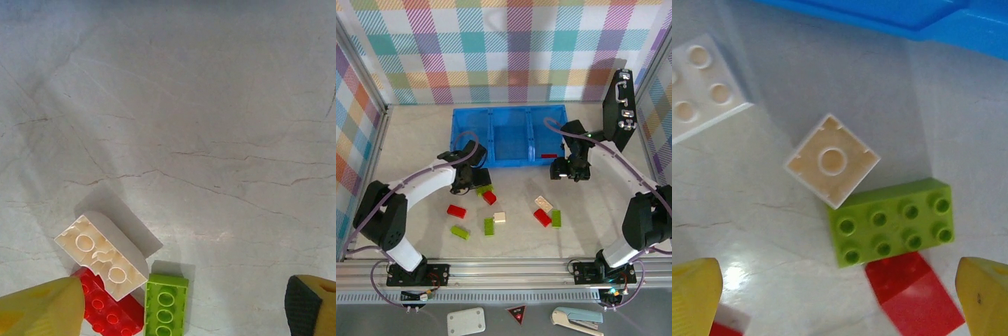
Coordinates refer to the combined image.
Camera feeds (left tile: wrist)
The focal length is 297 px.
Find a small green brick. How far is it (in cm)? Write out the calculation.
Position in the image: (165, 310)
Edges: (144, 308), (186, 313)
Span in the image = √((186 - 144)² + (313 - 308)²) = 42 px
Actual span ≈ 3.2 cm
Distance from the camera = focal length × actual span / span in the image = 297 × 3.2 / 42 = 22.6 cm
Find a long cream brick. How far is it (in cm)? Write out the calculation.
Position in the image: (102, 255)
Edges: (73, 221), (138, 286)
Span in the image = √((138 - 73)² + (286 - 221)²) = 92 px
Actual span ≈ 6.4 cm
Distance from the camera = focal length × actual span / span in the image = 297 × 6.4 / 92 = 20.7 cm
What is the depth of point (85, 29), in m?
0.180
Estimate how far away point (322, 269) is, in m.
0.212
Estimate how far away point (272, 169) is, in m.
0.194
